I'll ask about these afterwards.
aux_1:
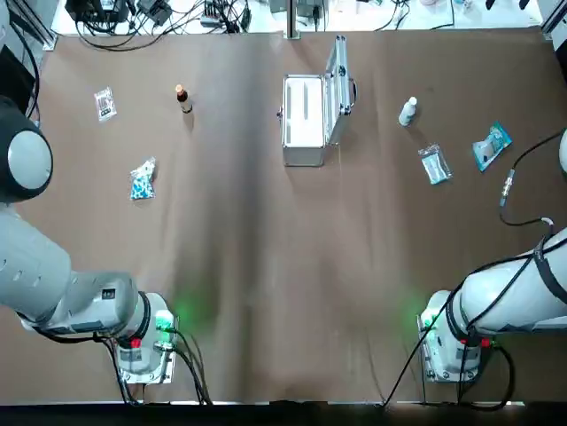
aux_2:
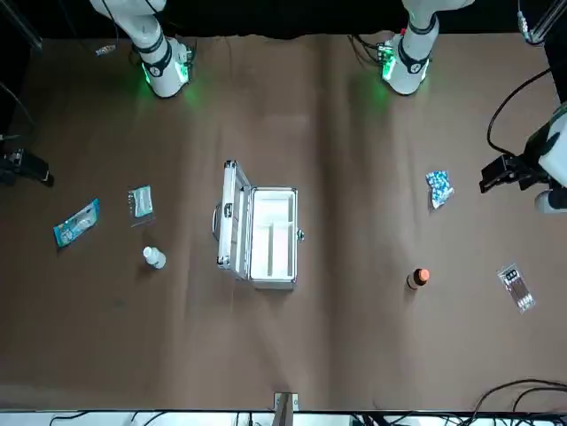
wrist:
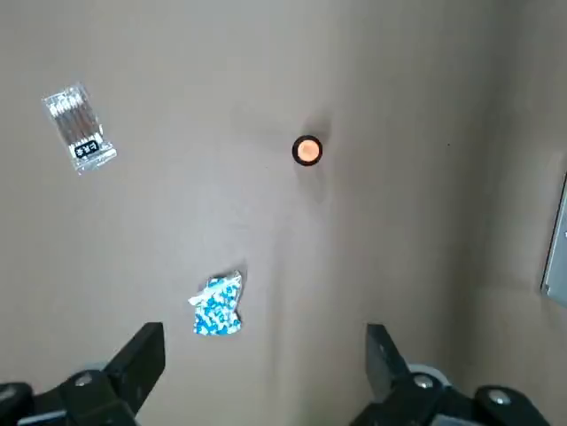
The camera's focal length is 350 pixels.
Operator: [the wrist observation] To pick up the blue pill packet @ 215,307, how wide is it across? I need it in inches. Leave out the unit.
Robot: 3.5
